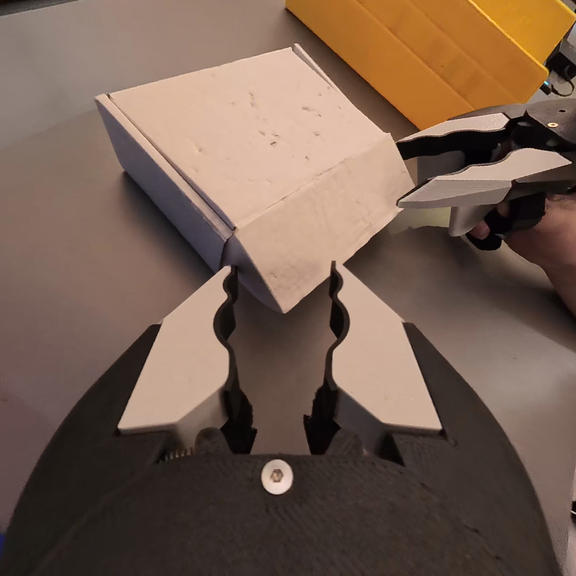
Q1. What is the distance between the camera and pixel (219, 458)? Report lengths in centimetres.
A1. 5.3

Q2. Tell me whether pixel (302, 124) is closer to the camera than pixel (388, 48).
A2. yes

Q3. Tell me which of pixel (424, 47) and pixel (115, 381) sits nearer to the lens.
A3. pixel (115, 381)

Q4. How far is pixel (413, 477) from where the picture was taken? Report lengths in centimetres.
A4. 5.0

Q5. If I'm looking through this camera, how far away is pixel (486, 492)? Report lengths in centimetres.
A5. 5.1

